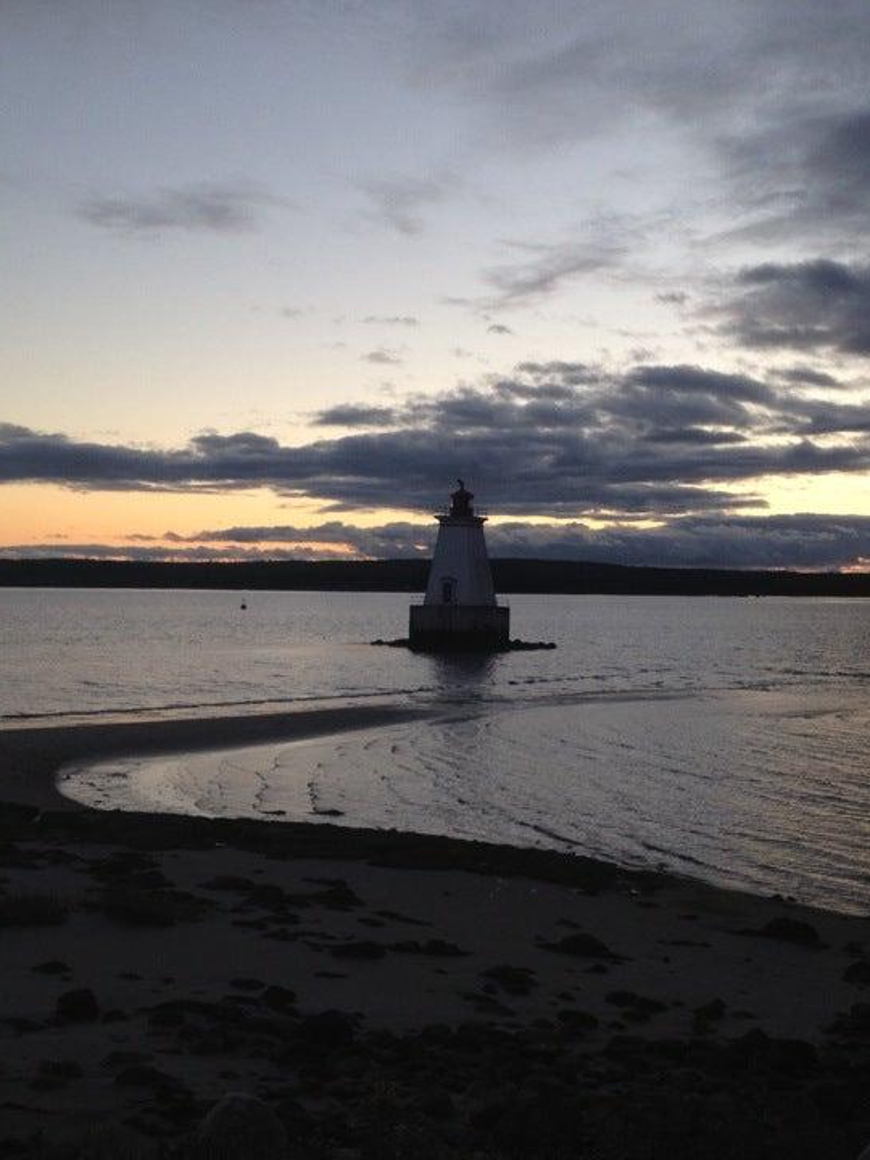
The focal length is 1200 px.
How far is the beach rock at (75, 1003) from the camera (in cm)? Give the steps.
Endpoints: (54, 1008), (101, 1008)
Actual size ≈ 33.3 cm
Size in pixels = 101 - 54 = 47 px
Depth = focal length * actual size / size in pixels = 1200 * 33.3 / 47 = 850.2 cm
